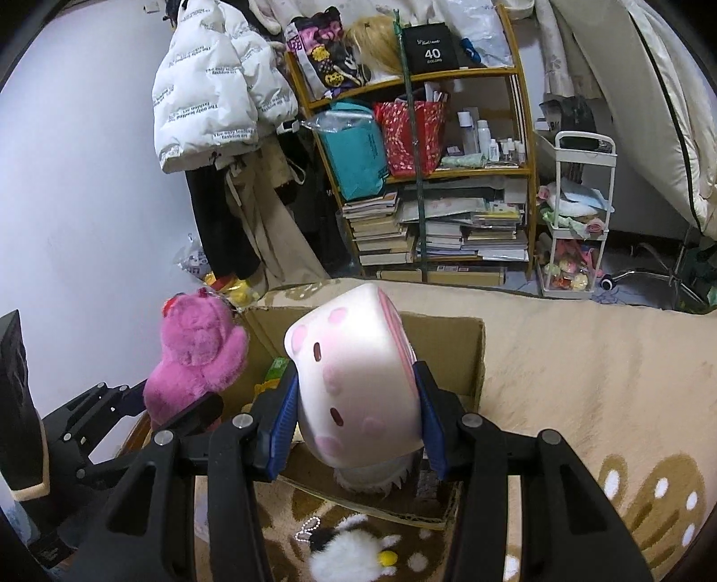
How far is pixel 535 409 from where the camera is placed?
219 mm

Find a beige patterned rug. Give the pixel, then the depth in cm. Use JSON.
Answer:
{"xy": [583, 381], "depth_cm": 21.6}

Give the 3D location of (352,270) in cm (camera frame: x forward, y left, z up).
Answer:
(116.7, 1.8, 11.6)

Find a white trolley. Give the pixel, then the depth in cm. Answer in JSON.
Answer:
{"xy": [578, 215], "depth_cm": 57.2}

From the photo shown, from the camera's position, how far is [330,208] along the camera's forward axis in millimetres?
1056

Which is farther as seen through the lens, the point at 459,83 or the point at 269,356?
the point at 459,83

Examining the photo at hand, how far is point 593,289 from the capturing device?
68.9cm

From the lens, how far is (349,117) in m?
0.714

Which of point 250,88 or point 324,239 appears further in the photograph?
point 324,239

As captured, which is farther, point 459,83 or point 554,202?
point 459,83

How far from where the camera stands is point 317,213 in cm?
108.6

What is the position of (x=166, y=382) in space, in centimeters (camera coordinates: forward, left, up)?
(13.7, 12.0, -5.3)

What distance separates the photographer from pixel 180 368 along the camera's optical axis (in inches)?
5.59

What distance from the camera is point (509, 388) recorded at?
248 mm

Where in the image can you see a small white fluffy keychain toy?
(354, 555)

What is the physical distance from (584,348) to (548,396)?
0.087m

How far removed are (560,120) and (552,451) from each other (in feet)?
2.685

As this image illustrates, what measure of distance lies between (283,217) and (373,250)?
14.38 inches

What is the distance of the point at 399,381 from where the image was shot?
94mm

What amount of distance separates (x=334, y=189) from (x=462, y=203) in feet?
1.474
